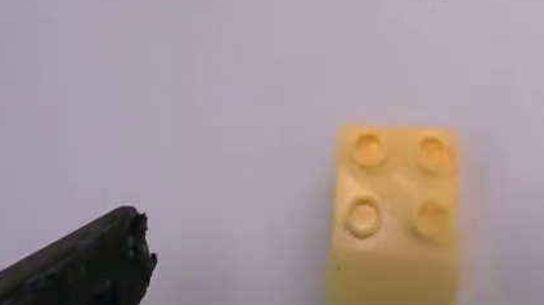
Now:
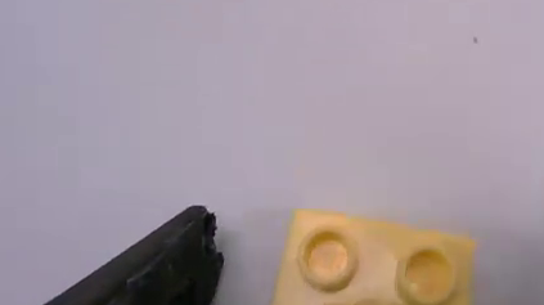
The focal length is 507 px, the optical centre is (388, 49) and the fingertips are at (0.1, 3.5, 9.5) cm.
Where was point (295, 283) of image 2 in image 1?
[349, 166]
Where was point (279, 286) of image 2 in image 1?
[339, 170]
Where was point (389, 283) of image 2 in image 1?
[408, 160]
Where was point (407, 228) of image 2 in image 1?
[415, 127]
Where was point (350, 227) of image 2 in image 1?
[378, 131]
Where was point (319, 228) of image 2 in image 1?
[360, 133]
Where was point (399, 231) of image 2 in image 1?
[410, 130]
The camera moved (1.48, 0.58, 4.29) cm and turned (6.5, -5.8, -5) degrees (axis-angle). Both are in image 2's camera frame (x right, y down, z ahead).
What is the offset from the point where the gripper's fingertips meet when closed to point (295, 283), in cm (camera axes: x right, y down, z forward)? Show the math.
Same point in image 1: (349, 166)
Lens distortion: small
Corrected for the turn = (349, 166) rotated by (-6.5, 5.8, 5) degrees = (387, 226)
Shift in x = 387 - 295 = 92 px
Pixels from centre = 387 - 388 = -1 px
Depth = (focal length * move right - pixels from centre * move ahead) / shift = (507 * 1.48 - (-1) * 4.29) / 92 = (750.36 - (-4.29)) / 92 = 754.65 / 92 = 8.2 cm
Right of the camera = (x - centre x) * depth / focal length = (295 - 388) * 8.2 / 507 = -1.5 cm
Down from the camera = (y - centre y) * depth / focal length = (283 - 49) * 8.2 / 507 = 3.8 cm
From the fingertips = (right, down, depth) - fingertips = (-1.5, 3.8, 8.2) - (0.1, 3.5, 9.5) = (-1.6, 0.3, -1.3) cm
Between the fingers? yes
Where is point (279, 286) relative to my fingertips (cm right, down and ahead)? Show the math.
Same point in image 1: (339, 170)
Lens distortion: small
Corrected for the turn = (339, 170) rotated by (-6.5, 5.8, 5) degrees = (376, 229)
Shift in x = 376 - 279 = 97 px
Pixels from centre = 376 - 388 = -12 px
Depth = (focal length * move right - pixels from centre * move ahead) / shift = (507 * 1.48 - (-12) * 4.29) / 97 = (750.36 - (-51.48)) / 97 = 801.84 / 97 = 8.3 cm
Right of the camera = (x - centre x) * depth / focal length = (279 - 388) * 8.3 / 507 = -1.8 cm
Down from the camera = (y - centre y) * depth / focal length = (286 - 49) * 8.3 / 507 = 3.9 cm
From the fingertips = (right, down, depth) - fingertips = (-1.8, 3.9, 8.3) - (0.1, 3.5, 9.5) = (-1.9, 0.4, -1.2) cm
Between the fingers? yes
